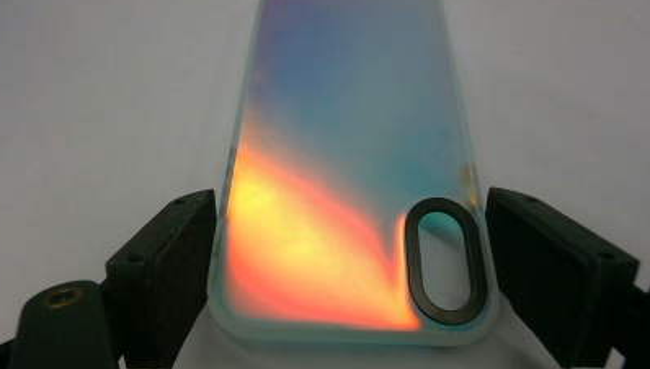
Prompt: How far back from the lens is pixel (595, 191)? No need to be exact. Don't use digits.
Response: eleven centimetres

Prompt: Which is farther out, pixel (74, 191) or pixel (240, 61)?
Response: pixel (240, 61)

Prompt: Estimate the real-world distance between pixel (557, 36) and pixel (240, 61). No need to be exact. Don't use digits.
Response: thirteen centimetres

Prompt: Any idea how far pixel (565, 186) is from pixel (74, 191)? No need to be exact. Don't use digits.
Response: sixteen centimetres

Prompt: Between pixel (342, 252) and pixel (595, 191), what's the distance? No need to be exact. Don't use digits.
Response: nine centimetres

Prompt: depth of pixel (342, 252)
No need to be exact. Don't use digits.
Response: eight centimetres

